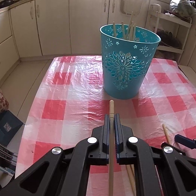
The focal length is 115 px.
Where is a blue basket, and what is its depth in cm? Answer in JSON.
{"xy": [125, 68], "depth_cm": 21.7}
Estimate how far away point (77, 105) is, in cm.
26.2
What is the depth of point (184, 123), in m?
0.241
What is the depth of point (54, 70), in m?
0.344
